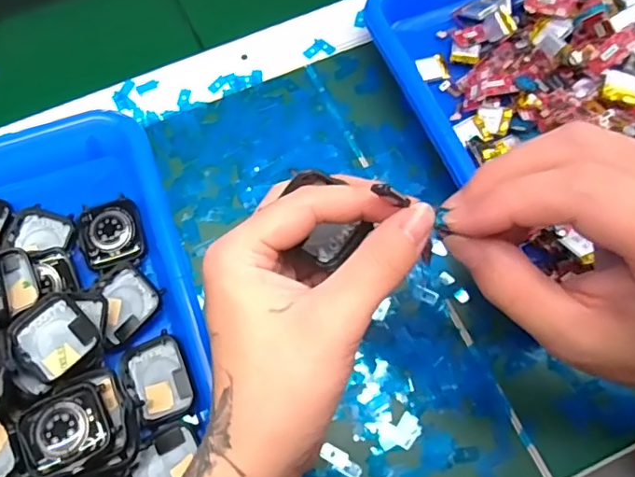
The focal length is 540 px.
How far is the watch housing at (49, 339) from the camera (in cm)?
28.5
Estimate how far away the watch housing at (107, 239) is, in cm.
32.5
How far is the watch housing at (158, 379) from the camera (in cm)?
29.7
